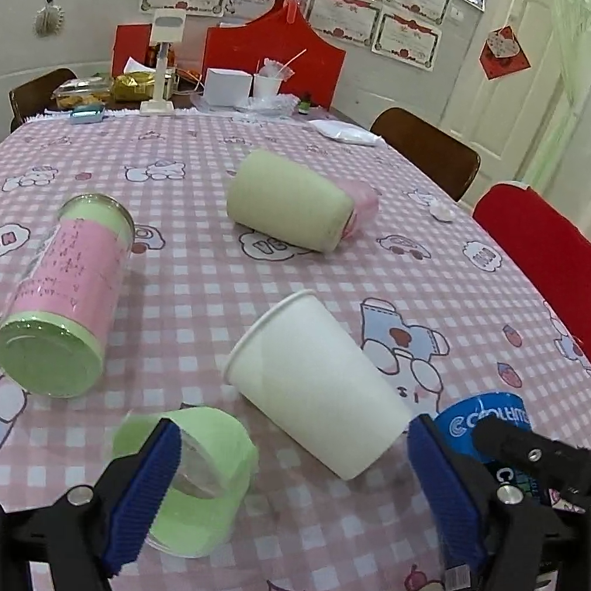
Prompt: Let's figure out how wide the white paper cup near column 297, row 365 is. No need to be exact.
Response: around 0.06 m

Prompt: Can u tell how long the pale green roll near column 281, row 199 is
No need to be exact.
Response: around 0.11 m

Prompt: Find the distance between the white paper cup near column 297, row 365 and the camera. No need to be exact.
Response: around 0.17 m

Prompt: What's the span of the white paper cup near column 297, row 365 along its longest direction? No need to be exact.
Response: around 0.09 m

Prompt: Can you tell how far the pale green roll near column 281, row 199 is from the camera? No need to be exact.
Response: around 0.30 m

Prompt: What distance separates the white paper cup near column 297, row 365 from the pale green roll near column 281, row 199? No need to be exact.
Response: around 0.18 m

